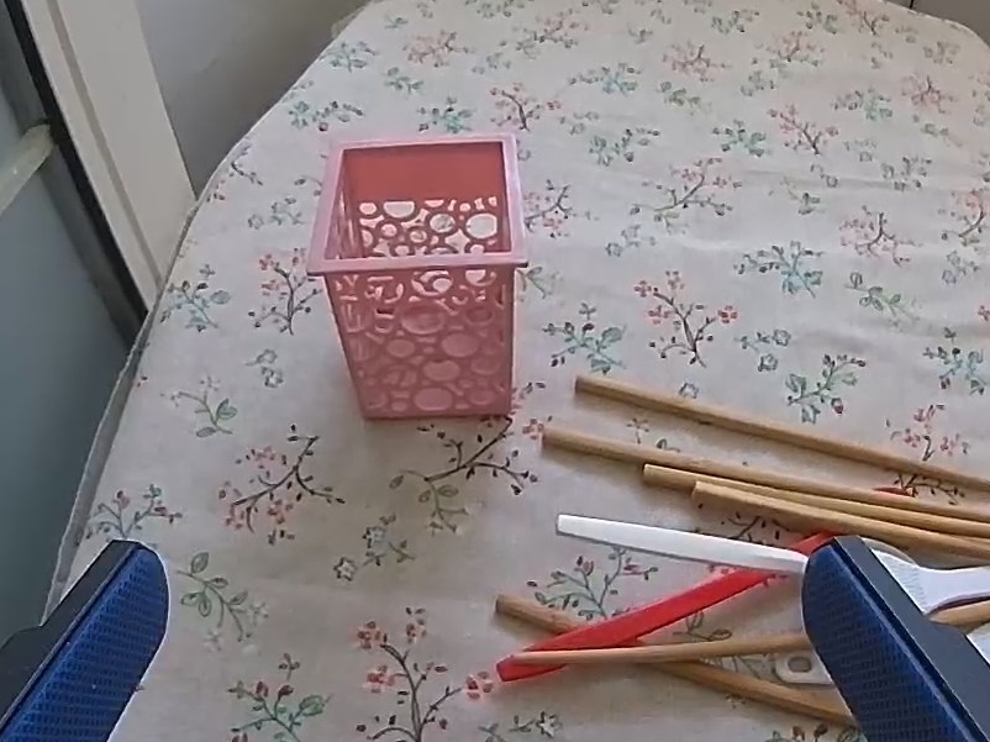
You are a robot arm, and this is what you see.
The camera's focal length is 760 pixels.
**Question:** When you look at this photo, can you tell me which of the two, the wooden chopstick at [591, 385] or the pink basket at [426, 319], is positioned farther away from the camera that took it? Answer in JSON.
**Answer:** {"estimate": "wooden chopstick"}

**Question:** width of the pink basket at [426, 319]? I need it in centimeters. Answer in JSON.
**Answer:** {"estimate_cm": 6.8}

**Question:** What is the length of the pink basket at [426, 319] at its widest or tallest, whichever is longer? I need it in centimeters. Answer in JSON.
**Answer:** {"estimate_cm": 12.0}

